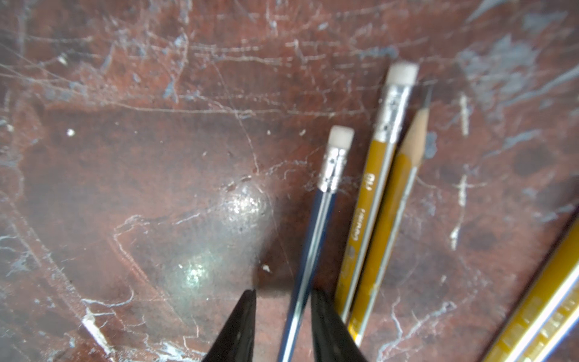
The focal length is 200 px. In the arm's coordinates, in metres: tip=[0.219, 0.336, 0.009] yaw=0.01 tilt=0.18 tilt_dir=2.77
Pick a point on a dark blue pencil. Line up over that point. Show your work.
Dark blue pencil: at (315, 226)
Where the gripper would land: (285, 292)
Error right in the picture ≈ 0.012 m
Error up in the picture ≈ 0.039 m
Picture right, in the arm's axes = (cos(yaw), sin(yaw)) = (cos(0.01), sin(0.01)) = (1.000, 0.010)
Picture up, in the arm's axes = (-sin(yaw), cos(yaw)) = (-0.010, 1.000)
Move = error right × picture right + error up × picture up = 0.012 × (1.000, 0.010) + 0.039 × (-0.010, 1.000) = (0.012, 0.039) m
New position = tip + move = (0.219, 0.336) + (0.012, 0.039) = (0.231, 0.375) m
Distance to move = √(0.012² + 0.039²) = 0.041 m
Lined up before moving (within 0.02 m)? 0.041 ≥ 0.02, so no
